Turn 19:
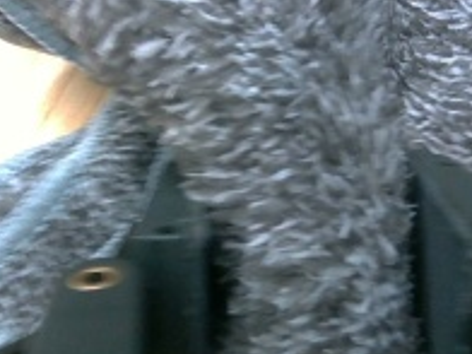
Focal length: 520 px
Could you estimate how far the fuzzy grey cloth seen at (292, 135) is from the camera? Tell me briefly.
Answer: Its depth is about 3.5 inches.
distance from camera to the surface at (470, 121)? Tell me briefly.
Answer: 4.1 inches.
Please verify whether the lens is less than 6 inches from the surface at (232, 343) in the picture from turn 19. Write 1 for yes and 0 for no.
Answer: 1
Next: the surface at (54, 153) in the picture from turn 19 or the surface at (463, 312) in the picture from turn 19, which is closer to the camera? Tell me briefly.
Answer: The surface at (463, 312) in the picture from turn 19 is closest.
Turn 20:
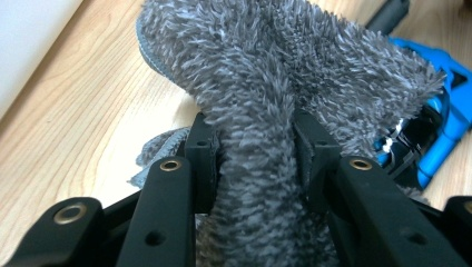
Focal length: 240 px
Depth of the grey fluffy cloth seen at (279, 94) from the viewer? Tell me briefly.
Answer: Estimated at 3.8 inches.
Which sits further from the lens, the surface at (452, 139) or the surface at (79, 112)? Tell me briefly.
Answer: The surface at (79, 112), it's more distant.
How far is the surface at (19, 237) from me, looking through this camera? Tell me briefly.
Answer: About 5.2 inches from the camera.
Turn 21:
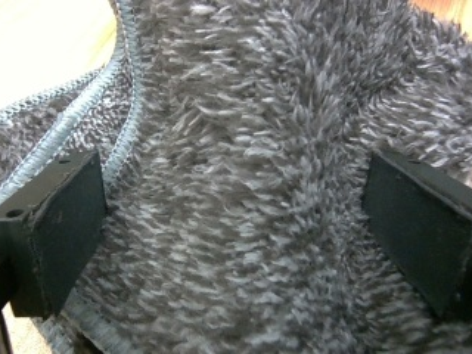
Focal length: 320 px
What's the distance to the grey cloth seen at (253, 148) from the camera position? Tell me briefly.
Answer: Maybe 3.8 inches.
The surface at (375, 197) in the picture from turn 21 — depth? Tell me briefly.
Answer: About 3.9 inches from the camera.
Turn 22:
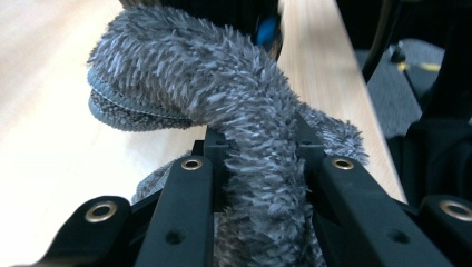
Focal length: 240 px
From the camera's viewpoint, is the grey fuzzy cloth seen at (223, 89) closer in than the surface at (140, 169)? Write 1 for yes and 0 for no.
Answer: 1
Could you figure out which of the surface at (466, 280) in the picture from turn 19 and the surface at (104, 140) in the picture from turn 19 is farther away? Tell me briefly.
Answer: Looks like the surface at (104, 140) in the picture from turn 19.
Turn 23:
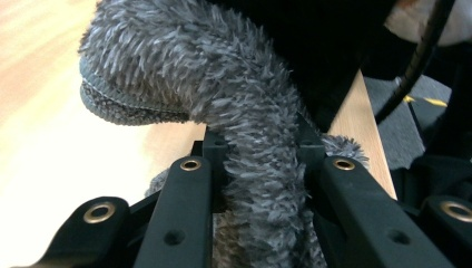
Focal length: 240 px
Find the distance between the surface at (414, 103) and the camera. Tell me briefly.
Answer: Maybe 49.2 inches.
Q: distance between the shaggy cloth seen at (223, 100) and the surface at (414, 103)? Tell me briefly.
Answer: roughly 59.2 inches
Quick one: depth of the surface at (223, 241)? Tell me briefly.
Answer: Depth: 3.2 inches.
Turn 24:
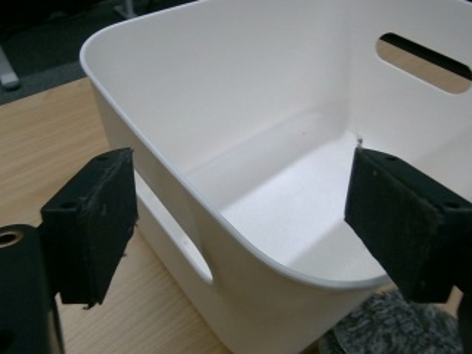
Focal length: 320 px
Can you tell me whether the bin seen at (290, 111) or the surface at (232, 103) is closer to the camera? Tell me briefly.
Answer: Should be the surface at (232, 103).
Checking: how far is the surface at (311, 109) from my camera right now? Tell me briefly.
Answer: Maybe 14.4 inches.
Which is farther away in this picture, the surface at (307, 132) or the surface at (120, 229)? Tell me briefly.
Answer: The surface at (307, 132) sits farther back.
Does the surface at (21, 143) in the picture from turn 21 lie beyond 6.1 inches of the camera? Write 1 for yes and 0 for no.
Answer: 0
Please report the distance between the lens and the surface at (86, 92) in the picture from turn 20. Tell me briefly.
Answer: 6.7 inches or so.
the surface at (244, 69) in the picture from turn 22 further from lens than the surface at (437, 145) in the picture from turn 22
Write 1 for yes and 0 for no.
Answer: 0
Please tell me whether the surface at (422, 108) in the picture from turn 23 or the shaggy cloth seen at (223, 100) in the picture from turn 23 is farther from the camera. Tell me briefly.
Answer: The surface at (422, 108) in the picture from turn 23 is the more distant one.
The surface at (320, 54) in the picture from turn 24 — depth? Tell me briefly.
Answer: Looks like 13.3 inches.
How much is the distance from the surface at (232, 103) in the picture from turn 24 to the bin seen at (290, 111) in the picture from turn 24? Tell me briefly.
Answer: Close to 3.3 inches.
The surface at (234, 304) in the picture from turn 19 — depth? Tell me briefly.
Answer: The surface at (234, 304) in the picture from turn 19 sits about 3.3 inches away.
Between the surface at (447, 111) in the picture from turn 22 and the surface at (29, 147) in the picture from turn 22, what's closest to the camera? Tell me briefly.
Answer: the surface at (29, 147) in the picture from turn 22
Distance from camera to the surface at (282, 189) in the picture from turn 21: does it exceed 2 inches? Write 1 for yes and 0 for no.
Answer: 1
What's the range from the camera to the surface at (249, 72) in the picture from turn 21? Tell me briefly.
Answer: Around 3.8 inches.
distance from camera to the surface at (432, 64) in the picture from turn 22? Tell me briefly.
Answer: Maybe 49.7 inches.
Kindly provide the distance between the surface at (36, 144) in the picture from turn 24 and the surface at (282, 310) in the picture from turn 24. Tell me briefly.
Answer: It comes to 12.1 inches.
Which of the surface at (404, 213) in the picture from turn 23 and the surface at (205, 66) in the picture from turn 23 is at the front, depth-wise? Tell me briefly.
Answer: Looks like the surface at (404, 213) in the picture from turn 23.
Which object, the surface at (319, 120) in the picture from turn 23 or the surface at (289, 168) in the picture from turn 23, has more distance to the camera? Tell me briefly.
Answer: I'd go with the surface at (319, 120) in the picture from turn 23.
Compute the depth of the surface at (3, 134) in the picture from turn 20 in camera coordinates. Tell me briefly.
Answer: Depth: 6.3 inches.
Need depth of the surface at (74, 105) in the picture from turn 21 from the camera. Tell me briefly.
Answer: 4.2 inches.
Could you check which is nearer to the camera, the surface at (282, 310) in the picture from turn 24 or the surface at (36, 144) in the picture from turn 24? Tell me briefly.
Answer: It looks like the surface at (282, 310) in the picture from turn 24 is nearer.
